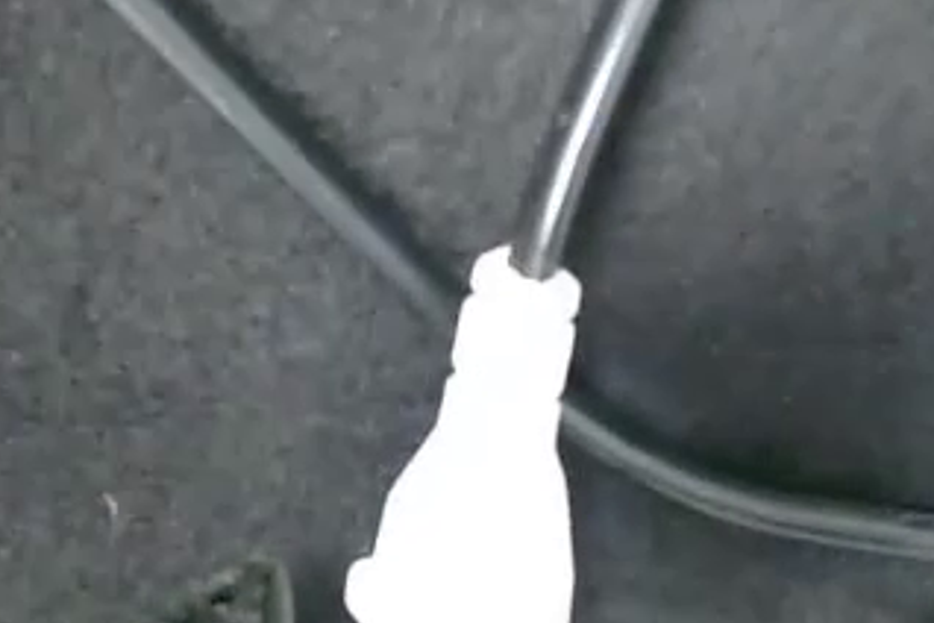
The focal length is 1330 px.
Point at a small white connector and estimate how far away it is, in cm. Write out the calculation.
Position in the image: (462, 592)
Edges: (376, 535), (567, 532)
Size in the image = √((567 − 376)² + (535 − 532)²) = 191 px
Actual size ≈ 1.9 cm
Distance = focal length × actual size ÷ size in the image = 1330 × 1.9 ÷ 191 = 13.2 cm
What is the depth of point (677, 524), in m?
0.131
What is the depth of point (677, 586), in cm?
13.4
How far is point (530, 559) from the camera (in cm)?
12.6
